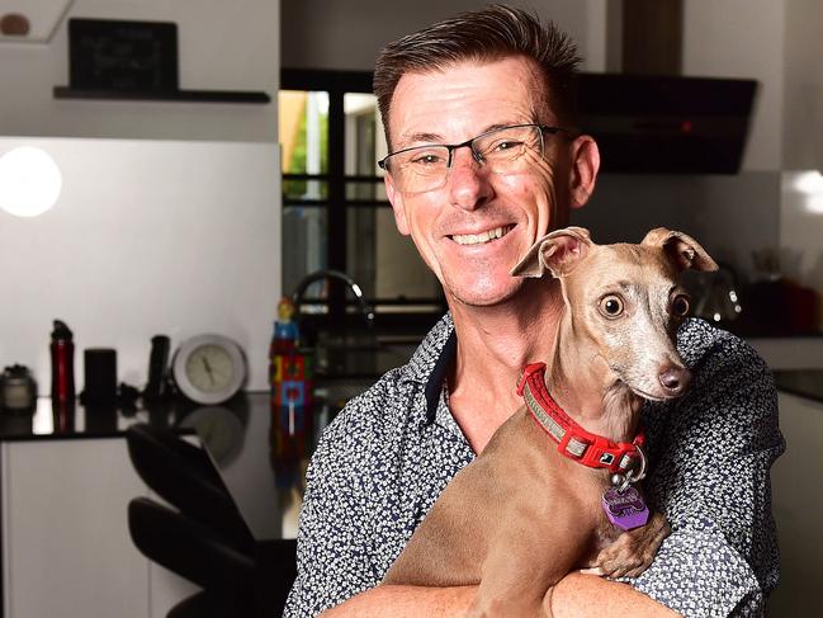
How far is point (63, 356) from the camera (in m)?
3.85
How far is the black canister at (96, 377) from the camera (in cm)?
387.5
